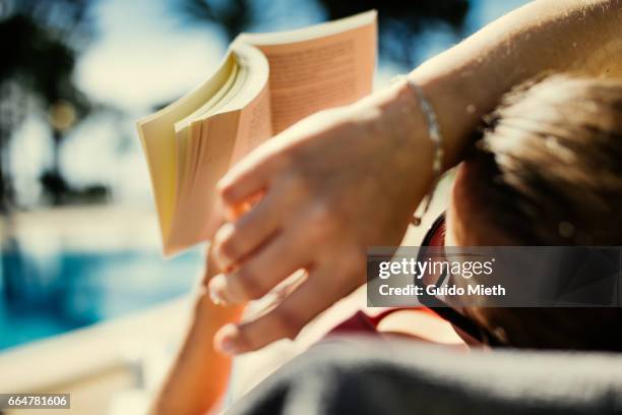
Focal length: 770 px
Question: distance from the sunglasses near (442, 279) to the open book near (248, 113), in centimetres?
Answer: 14.1

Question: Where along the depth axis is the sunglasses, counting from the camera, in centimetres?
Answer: 40.4

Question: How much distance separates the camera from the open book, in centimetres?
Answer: 43.1

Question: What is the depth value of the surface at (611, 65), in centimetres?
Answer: 43.1

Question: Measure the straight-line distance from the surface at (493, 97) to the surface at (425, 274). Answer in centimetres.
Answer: 10.0

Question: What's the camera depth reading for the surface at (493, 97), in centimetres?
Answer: 37.9

